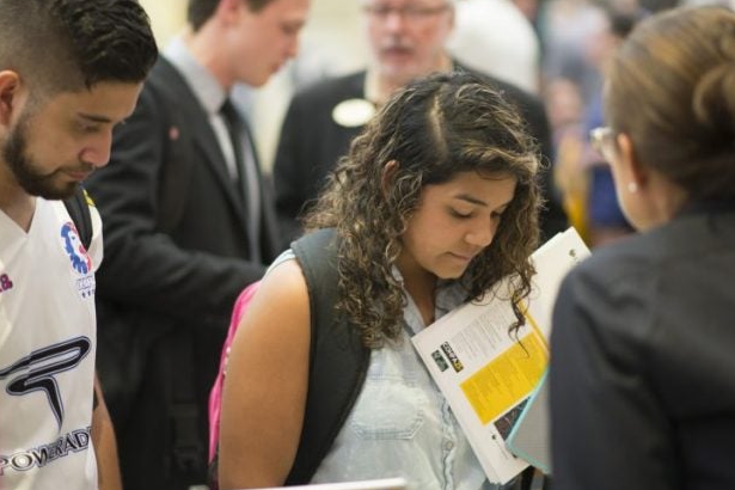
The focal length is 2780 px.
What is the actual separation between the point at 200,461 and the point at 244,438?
5.86 feet

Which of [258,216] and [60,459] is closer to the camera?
[60,459]

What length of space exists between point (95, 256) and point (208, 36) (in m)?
2.23

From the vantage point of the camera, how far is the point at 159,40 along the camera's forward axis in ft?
43.7

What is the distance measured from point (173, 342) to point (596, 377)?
3.20m

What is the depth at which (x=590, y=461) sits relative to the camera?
3.05 meters

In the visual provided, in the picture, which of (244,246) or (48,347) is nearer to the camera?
(48,347)

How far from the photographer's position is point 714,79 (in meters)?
3.11

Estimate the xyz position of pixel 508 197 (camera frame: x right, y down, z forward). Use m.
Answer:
(0.23, -0.08, 4.46)

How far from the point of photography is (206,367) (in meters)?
6.19

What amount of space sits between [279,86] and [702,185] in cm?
1643

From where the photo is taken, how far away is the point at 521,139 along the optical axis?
4.45 m

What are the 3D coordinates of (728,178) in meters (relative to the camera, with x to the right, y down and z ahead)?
(0.41, -0.08, 3.16)

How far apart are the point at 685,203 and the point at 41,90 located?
1.17 meters

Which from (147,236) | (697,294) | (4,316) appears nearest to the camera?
(697,294)

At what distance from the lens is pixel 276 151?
7.58 metres

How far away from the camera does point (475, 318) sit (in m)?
4.45

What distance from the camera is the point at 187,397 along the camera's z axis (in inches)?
239

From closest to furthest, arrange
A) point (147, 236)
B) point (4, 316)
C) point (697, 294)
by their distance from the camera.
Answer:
point (697, 294) → point (4, 316) → point (147, 236)

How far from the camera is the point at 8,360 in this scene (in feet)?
13.0

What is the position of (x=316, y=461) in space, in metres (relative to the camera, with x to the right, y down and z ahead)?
(-0.08, 0.33, 4.25)

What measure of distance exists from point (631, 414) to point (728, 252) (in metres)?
0.25
